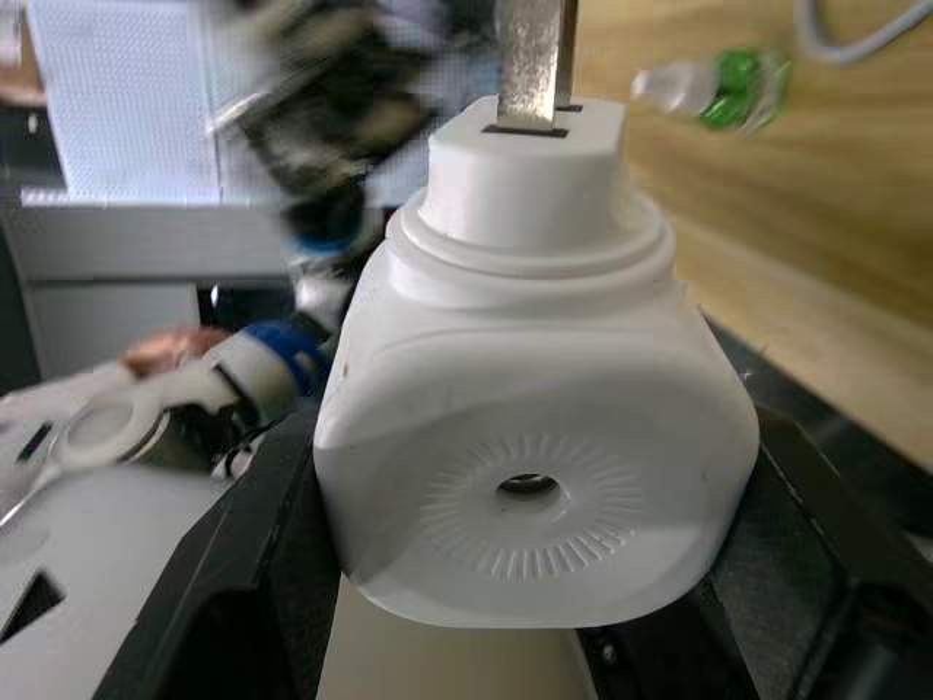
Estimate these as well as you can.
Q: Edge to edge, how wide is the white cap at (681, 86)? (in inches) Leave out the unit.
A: 1.0
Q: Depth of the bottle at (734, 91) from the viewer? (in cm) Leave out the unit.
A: 31.7
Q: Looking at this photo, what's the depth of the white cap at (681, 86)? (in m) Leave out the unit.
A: 0.316
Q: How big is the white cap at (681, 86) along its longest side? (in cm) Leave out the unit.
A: 4.7
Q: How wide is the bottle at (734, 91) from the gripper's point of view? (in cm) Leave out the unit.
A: 3.7
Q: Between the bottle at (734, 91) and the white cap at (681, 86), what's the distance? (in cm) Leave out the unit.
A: 3.0
